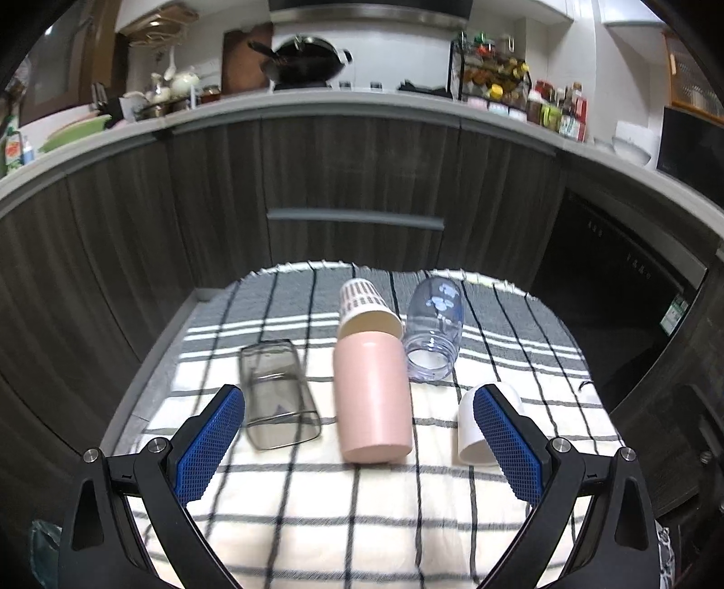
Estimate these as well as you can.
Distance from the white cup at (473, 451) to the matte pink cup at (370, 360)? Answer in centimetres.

12.3cm

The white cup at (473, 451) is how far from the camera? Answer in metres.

0.203m

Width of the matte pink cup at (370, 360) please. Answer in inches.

2.6in

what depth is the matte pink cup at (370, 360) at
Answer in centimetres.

24.0cm

